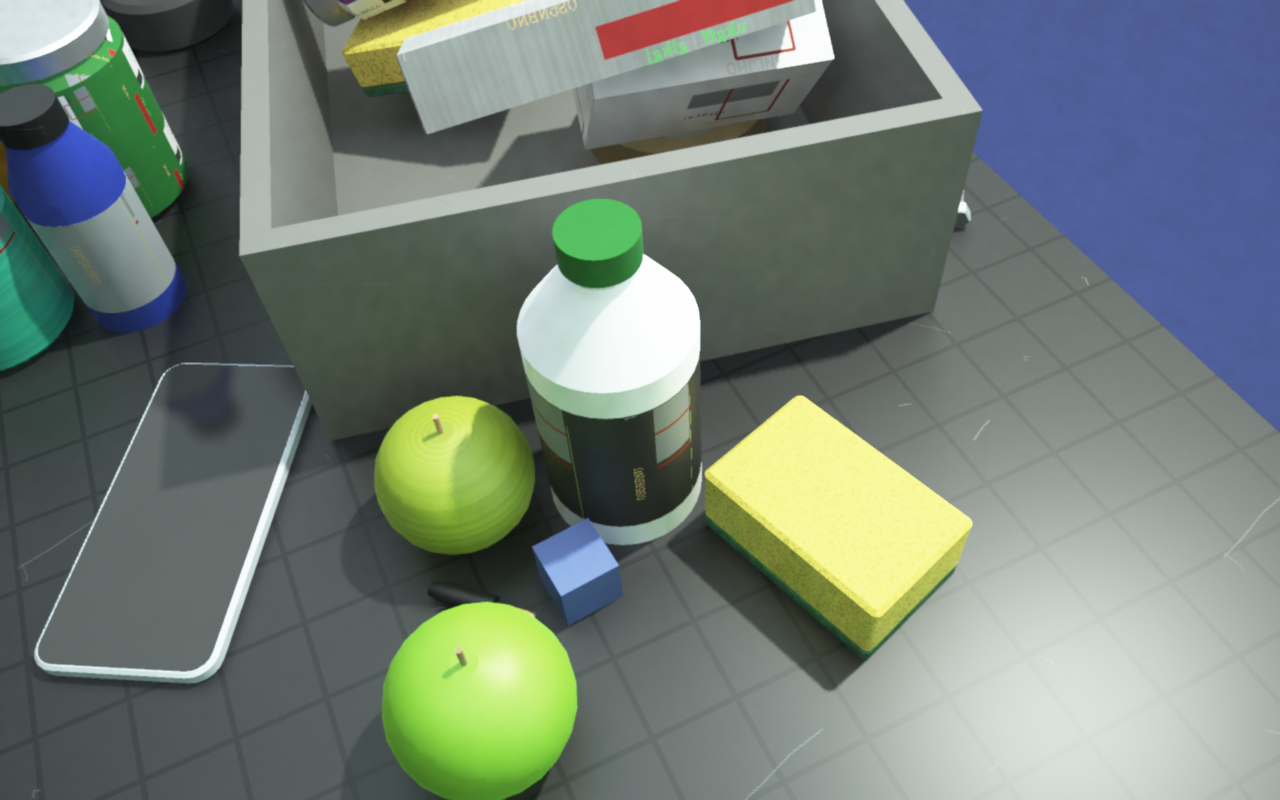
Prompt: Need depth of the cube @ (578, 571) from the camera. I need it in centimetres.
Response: About 41.1 cm

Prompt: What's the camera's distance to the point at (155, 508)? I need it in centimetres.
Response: About 46.2 cm

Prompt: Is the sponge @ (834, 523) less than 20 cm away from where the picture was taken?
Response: No

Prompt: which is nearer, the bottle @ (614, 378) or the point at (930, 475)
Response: The bottle @ (614, 378)

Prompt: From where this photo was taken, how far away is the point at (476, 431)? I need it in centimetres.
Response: About 41.5 cm

